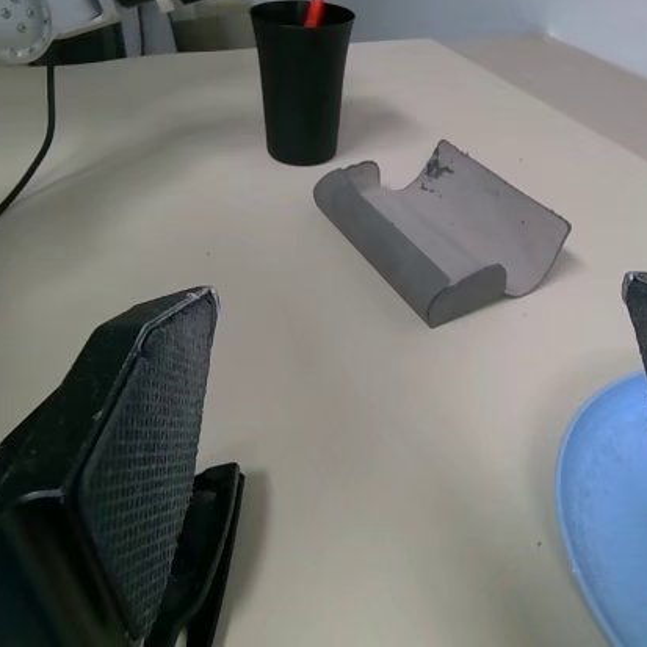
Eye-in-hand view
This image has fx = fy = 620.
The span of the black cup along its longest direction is 13.6 centimeters.
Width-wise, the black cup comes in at 6.6 centimeters.
